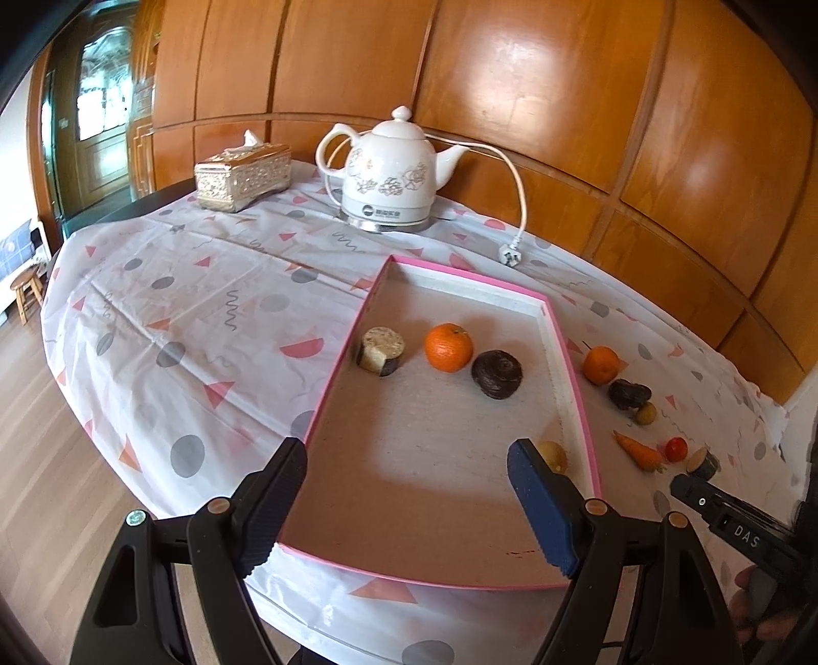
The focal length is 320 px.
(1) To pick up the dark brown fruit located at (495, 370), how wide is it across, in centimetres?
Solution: ~4.1 centimetres.
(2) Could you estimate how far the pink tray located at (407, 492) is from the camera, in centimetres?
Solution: ~18.2 centimetres.
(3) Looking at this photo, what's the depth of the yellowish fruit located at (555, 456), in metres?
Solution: ~0.191 metres.
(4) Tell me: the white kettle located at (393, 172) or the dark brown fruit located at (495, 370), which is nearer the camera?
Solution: The dark brown fruit.
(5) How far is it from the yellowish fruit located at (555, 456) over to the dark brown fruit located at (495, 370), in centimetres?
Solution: ~8.2 centimetres.
